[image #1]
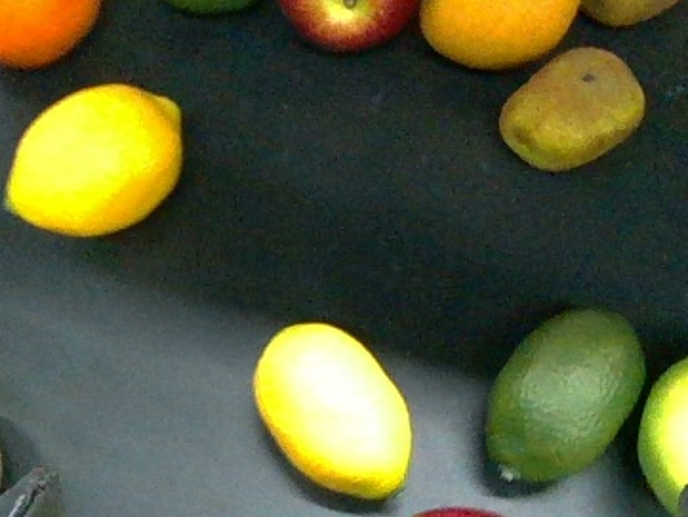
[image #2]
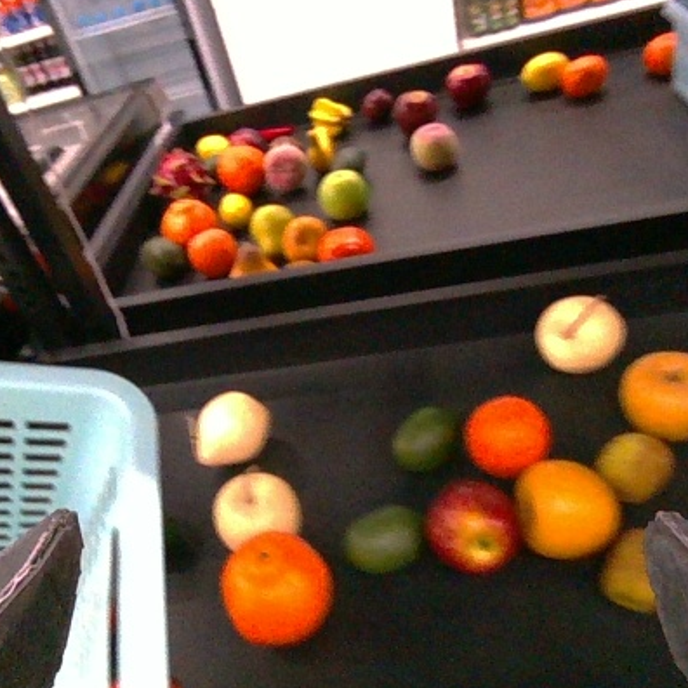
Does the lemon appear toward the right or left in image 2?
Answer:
left
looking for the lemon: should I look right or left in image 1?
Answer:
left
